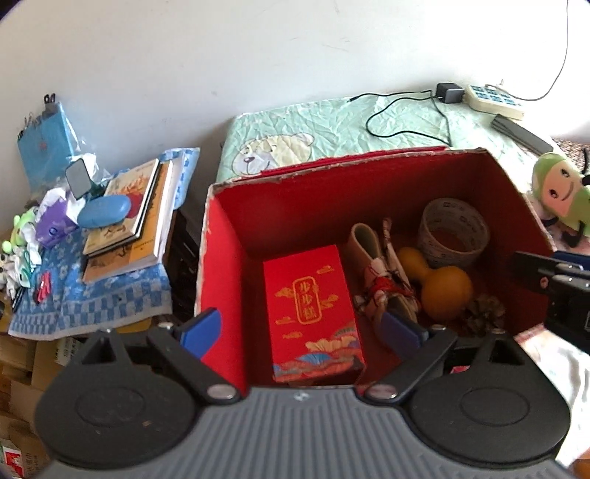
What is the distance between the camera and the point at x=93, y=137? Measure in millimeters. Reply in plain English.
Measured from the camera, the point at x=93, y=137 is 542 mm away.
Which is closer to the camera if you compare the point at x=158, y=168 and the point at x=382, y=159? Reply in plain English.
Checking the point at x=158, y=168 against the point at x=382, y=159, the one with less depth is the point at x=382, y=159.
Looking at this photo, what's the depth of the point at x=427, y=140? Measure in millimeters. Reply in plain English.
By my estimate, the point at x=427, y=140 is 454 mm from the camera.
